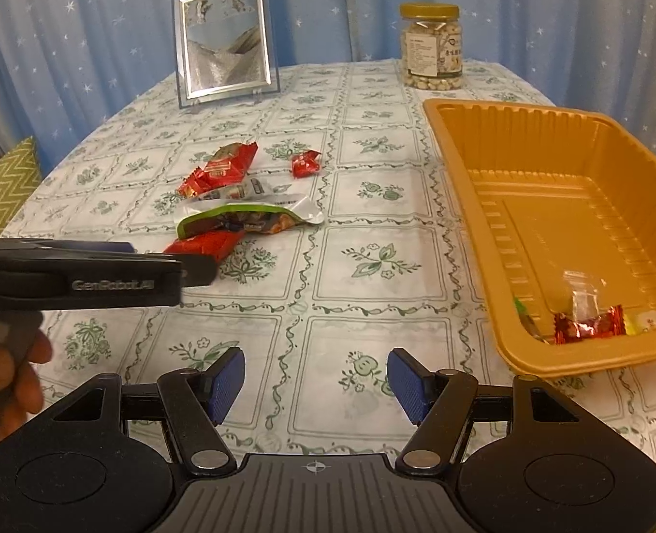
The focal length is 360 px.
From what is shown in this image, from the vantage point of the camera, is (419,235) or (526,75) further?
(526,75)

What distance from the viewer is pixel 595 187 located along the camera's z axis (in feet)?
0.934

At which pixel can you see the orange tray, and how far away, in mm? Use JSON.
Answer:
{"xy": [573, 205], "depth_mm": 270}

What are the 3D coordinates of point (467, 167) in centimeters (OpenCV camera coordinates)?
(13.2, -9.3, 31.5)

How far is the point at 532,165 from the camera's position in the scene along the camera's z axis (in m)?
0.304

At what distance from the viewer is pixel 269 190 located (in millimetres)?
304

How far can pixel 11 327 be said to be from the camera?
0.110m

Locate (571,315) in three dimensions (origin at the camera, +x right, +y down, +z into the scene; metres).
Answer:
(0.143, 0.028, 0.177)

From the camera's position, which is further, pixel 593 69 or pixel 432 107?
pixel 593 69

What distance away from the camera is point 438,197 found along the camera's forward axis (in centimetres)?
29.3

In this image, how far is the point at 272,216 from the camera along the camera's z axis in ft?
0.881

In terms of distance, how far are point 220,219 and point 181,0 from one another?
0.493 m

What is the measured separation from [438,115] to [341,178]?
107mm

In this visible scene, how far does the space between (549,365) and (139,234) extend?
0.324 meters

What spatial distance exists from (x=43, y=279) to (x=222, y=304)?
132mm

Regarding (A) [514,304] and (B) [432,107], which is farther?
(B) [432,107]

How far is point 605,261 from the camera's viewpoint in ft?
0.722

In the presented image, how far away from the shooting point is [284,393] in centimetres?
18.2
